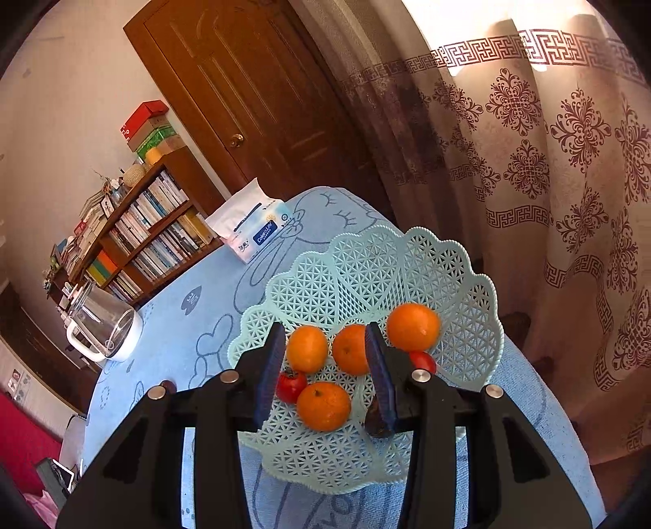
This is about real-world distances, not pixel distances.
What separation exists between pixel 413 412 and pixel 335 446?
11.6 centimetres

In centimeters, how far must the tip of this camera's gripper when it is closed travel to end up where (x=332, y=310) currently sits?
12.1

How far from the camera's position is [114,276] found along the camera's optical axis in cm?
140.0

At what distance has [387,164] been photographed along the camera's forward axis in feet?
2.90

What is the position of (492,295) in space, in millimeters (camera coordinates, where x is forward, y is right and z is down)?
(126, 102, 17)

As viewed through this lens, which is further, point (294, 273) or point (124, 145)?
point (124, 145)

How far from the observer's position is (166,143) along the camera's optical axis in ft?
3.14

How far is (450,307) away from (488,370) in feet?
0.24

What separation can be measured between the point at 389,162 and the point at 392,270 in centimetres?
75.3

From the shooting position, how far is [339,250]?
25.1cm

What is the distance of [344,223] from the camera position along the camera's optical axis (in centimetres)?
36.5

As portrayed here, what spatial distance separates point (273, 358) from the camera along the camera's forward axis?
0.09 m

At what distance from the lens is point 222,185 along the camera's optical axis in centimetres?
126.7

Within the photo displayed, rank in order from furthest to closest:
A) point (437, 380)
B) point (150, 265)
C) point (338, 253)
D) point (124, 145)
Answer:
point (150, 265) > point (124, 145) > point (338, 253) > point (437, 380)

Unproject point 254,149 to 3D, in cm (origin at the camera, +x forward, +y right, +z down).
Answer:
(116.2, -35.4, -60.6)

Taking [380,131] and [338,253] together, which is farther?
[380,131]

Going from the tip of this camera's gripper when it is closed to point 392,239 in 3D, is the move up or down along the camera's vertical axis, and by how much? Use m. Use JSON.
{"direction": "up", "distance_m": 0.061}

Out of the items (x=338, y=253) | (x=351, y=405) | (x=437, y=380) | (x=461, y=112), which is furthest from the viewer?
(x=461, y=112)

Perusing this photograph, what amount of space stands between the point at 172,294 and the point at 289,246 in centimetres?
34.6

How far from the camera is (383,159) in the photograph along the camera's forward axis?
88.8 centimetres

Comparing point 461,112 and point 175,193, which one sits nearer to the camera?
point 461,112

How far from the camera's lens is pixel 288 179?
1.26 meters

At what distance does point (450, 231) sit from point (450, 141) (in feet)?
1.27

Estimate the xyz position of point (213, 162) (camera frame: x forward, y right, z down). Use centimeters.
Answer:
(118.5, -59.2, -56.3)

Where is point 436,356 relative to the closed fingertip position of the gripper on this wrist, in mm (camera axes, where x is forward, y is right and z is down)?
(38, 85, 32)

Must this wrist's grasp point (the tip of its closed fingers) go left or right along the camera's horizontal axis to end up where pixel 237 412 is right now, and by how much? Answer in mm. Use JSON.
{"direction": "left", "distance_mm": 28}

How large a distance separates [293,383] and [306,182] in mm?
1225
